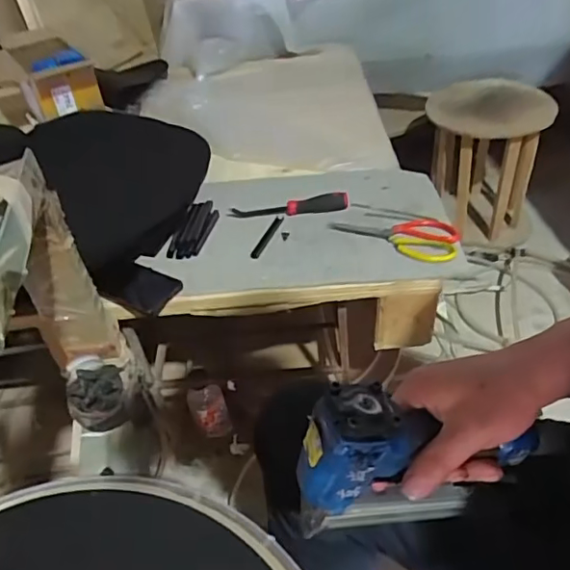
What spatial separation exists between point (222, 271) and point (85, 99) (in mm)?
711

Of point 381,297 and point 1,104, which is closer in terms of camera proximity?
point 381,297

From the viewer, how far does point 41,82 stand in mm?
1218

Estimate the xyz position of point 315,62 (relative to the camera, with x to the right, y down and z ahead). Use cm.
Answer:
(8.1, -59.6, 148.2)

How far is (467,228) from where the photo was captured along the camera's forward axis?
1508mm

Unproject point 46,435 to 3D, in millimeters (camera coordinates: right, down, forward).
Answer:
(-537, 340, 1251)

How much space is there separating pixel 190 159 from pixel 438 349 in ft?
2.33

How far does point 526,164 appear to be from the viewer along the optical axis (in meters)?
1.38

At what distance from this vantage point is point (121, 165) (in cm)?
126.0

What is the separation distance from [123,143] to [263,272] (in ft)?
1.97

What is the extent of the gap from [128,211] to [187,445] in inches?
22.49

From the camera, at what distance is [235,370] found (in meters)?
1.23

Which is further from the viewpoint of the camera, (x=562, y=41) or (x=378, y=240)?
(x=562, y=41)

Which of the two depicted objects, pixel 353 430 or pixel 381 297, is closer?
pixel 353 430

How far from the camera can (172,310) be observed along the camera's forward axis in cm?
80.2

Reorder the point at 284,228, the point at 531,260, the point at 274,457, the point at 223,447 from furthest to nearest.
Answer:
1. the point at 531,260
2. the point at 223,447
3. the point at 284,228
4. the point at 274,457

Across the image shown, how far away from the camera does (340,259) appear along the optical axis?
0.82 meters

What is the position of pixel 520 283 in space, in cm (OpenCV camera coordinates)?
(58.5, -0.4, 137.9)

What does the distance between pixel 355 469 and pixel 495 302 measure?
111.3 cm

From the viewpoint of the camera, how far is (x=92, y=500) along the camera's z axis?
51.5 centimetres

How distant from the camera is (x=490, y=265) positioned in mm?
1439

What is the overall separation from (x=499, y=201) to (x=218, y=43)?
82.3 centimetres

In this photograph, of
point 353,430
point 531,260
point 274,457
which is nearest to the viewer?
point 353,430
